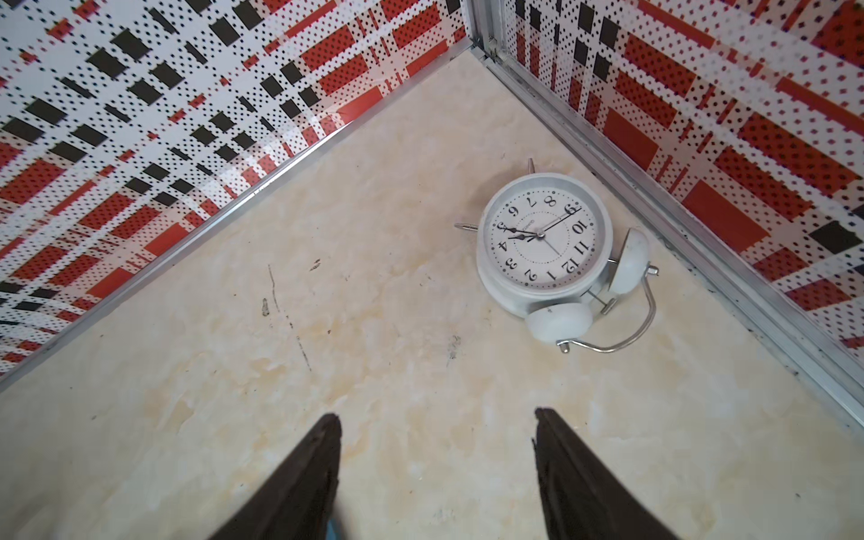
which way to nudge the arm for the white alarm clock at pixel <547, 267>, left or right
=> Right
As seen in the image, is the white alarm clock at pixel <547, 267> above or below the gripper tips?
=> Above
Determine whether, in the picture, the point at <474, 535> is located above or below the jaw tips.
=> Below
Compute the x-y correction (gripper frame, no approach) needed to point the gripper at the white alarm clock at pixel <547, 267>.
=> Right by 8.9 centimetres / down by 2.1 centimetres
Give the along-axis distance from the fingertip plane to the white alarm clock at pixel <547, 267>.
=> About 15.5 centimetres
